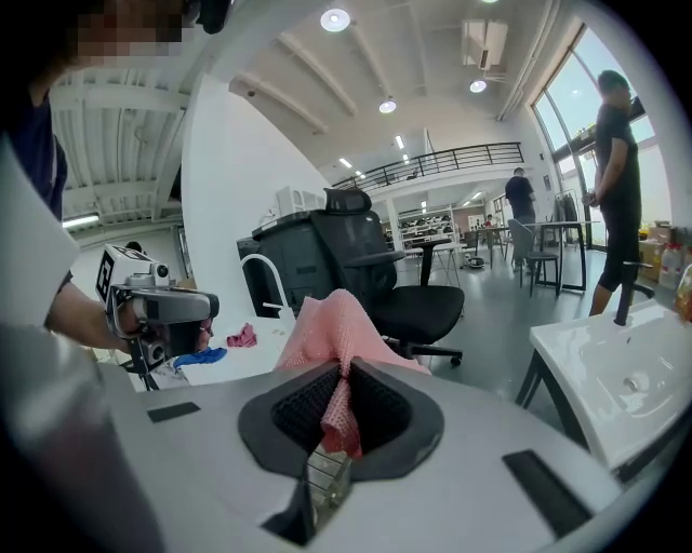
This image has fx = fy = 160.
If you measured from the camera, would point <254, 194> or point <461, 279> be closer? point <254, 194>
With point <331, 216> as zero, what's the depth of point <284, 169>? 1.44 m
Is distance camera to point <324, 226> smaller than 1 m? True or false? true
Need depth of point <387, 189> from the camera. 5.16 m
